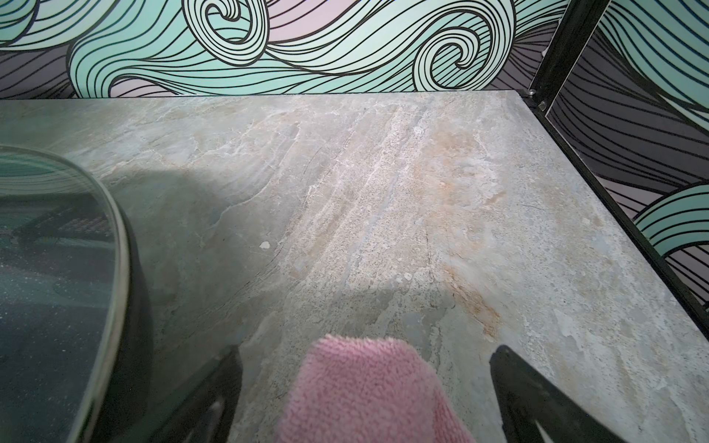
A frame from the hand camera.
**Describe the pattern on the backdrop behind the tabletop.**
It has swirling, wave-like shapes outlined with flowing black lines.

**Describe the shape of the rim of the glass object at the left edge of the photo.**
Curved, apparently round

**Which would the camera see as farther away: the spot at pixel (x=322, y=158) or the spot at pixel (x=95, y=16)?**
The spot at pixel (x=95, y=16).

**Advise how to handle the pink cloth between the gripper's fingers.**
Pinch it firmly enough that the soft fabric doesn't slip, and lift it slowly.

